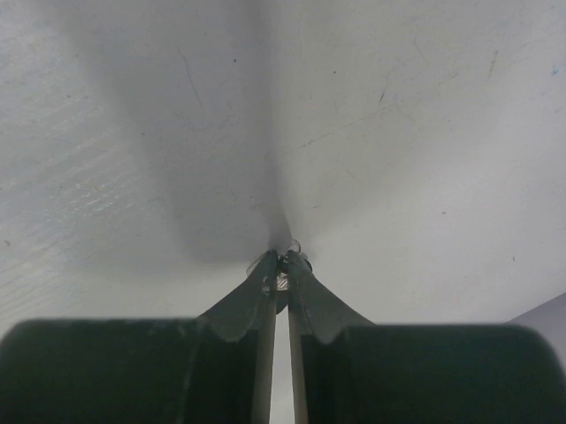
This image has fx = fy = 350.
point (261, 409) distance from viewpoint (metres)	0.071
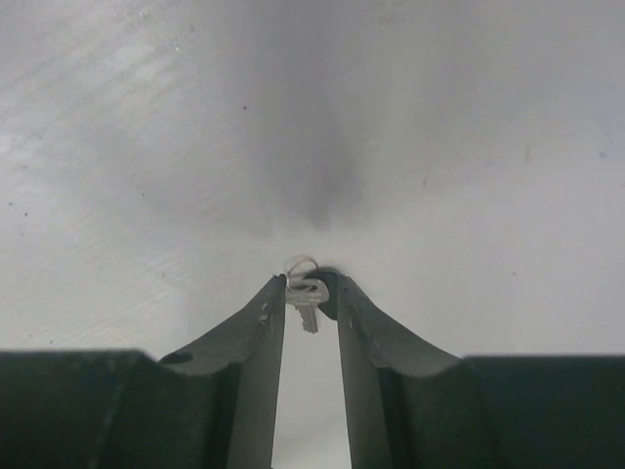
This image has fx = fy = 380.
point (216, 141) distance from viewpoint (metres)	0.130
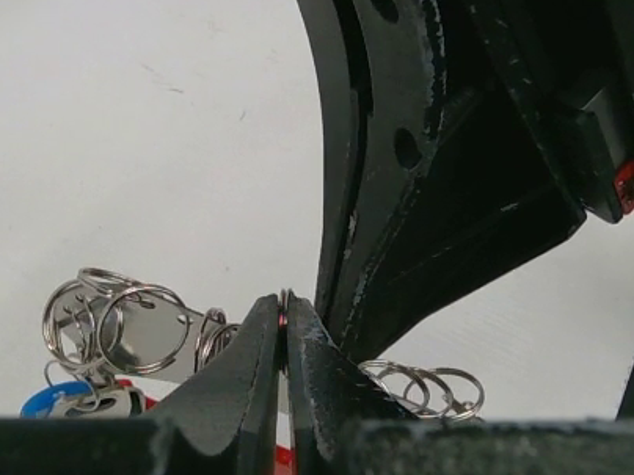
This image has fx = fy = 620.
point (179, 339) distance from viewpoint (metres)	0.175
